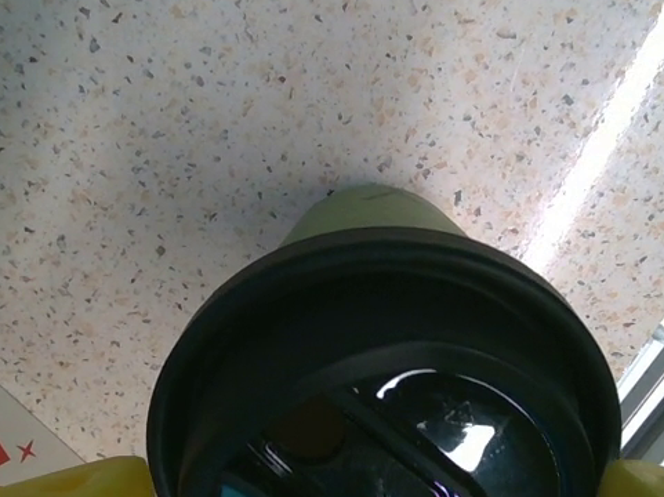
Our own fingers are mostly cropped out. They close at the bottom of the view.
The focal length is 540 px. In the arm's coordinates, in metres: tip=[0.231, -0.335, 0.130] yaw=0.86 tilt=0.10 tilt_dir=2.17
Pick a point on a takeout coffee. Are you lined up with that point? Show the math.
Takeout coffee: pixel (388, 441)
Going straight down, the gripper lands at: (374, 485)
Offset right in the picture ≈ 0.002 m
Offset up in the picture ≈ 0.013 m
Picture right, in the arm's axes = (cos(yaw), sin(yaw)) = (cos(0.86), sin(0.86)) = (0.652, 0.758)
Picture up, in the arm's axes = (-sin(yaw), cos(yaw)) = (-0.758, 0.652)
Move = offset right × picture right + offset up × picture up = 0.002 × (0.652, 0.758) + 0.013 × (-0.758, 0.652) = (-0.009, 0.010) m
Goal = tip + move = (0.231, -0.335) + (-0.009, 0.010) = (0.222, -0.325) m
Distance to move = √((-0.009)² + 0.010²) = 0.013 m
Lined up (within 0.02 m)? 0.013 < 0.02, so yes
